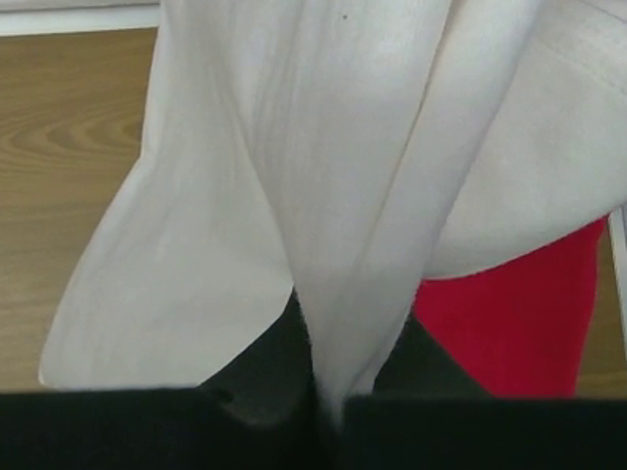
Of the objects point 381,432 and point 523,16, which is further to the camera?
point 523,16

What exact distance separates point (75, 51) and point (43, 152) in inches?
2.40

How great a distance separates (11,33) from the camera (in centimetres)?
36.6

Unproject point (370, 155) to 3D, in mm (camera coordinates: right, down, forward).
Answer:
(9, -12, 92)

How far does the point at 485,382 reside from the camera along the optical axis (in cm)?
33.6

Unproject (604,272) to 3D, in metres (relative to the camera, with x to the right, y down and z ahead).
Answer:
(0.184, 0.024, 0.376)

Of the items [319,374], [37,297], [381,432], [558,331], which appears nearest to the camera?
[381,432]

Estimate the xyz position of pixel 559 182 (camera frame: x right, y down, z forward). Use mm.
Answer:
(53, -11, 129)

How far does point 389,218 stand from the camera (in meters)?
0.091

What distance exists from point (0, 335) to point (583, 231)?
1.064 ft

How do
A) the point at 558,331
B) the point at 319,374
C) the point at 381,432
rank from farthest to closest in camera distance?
1. the point at 558,331
2. the point at 319,374
3. the point at 381,432

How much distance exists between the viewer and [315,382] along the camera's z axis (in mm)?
83

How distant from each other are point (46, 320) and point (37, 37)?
6.35 inches

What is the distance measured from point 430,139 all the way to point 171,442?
0.064 metres

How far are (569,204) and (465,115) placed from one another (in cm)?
5.3

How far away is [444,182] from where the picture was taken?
0.294ft

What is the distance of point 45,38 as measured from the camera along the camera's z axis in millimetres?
366

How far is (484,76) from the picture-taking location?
0.288ft

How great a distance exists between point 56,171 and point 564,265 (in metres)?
0.289

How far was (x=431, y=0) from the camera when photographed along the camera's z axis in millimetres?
86

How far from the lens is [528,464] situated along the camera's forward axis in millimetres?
32

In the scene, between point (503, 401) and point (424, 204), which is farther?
point (424, 204)

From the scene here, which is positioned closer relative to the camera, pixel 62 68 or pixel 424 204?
pixel 424 204
